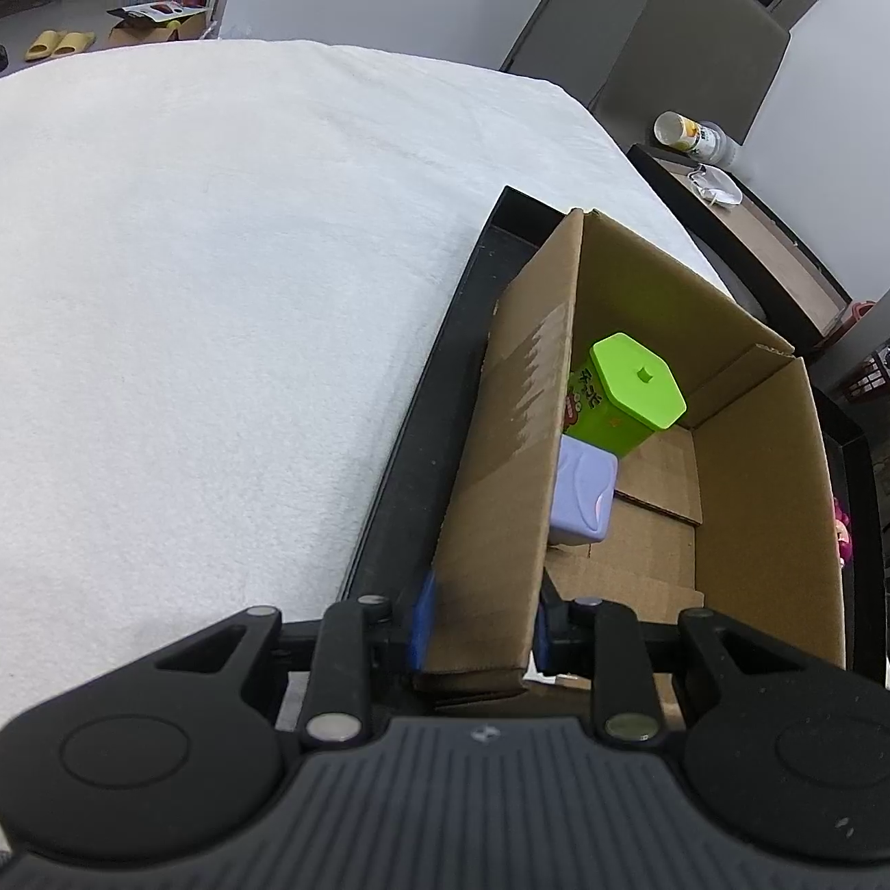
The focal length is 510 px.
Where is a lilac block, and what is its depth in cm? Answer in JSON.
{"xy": [585, 467], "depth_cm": 19.7}
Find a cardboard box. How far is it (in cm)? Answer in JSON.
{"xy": [722, 514], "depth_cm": 25.7}
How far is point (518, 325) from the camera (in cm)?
20.3
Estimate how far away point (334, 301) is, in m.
0.246
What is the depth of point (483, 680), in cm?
12.0
